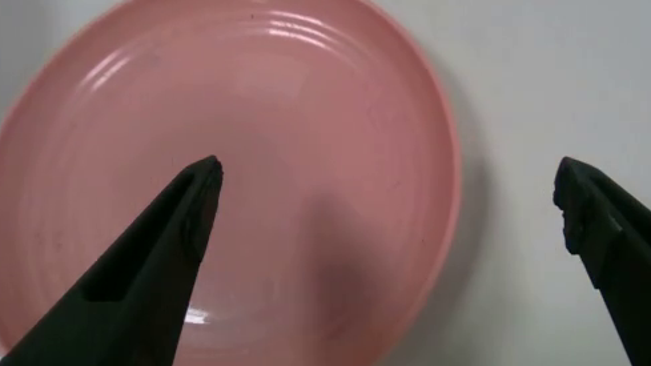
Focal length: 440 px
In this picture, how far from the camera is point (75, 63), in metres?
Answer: 0.187 metres.
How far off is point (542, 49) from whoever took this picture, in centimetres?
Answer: 16.1 centimetres.
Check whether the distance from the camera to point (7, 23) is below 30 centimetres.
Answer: Yes.
